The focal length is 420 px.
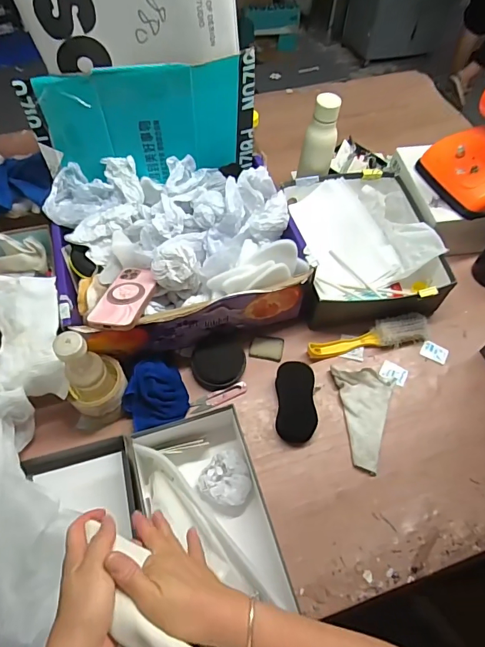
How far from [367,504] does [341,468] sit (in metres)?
0.062

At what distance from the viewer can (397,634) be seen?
1.056 m

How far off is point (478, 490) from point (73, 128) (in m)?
0.852

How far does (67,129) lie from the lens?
677mm

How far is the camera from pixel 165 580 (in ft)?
1.221

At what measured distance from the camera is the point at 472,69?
6.879 ft

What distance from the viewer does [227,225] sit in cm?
68.4

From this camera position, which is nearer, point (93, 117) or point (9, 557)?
point (9, 557)

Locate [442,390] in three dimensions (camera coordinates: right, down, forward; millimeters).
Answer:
(351, 117, 736)

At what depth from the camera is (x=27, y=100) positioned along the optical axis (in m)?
0.626

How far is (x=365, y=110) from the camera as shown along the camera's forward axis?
4.124 feet

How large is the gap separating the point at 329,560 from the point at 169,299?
473 millimetres

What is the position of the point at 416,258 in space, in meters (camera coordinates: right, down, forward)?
(0.327, -0.121, 0.791)

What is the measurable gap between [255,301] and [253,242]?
0.096 meters

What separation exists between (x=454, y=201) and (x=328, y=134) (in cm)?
27.2

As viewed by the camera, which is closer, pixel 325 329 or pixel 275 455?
pixel 275 455

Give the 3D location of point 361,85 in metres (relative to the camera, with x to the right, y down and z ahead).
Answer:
(0.351, -0.702, 1.243)

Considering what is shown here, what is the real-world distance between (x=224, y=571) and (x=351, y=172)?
77.3cm

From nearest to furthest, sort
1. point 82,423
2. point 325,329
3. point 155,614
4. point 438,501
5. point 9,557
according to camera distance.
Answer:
point 155,614, point 9,557, point 438,501, point 82,423, point 325,329

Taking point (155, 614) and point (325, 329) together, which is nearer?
point (155, 614)

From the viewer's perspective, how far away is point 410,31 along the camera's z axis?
2.317 meters

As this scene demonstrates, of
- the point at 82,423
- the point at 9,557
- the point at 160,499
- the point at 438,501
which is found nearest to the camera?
the point at 9,557

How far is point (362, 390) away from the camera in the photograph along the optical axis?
0.720 m
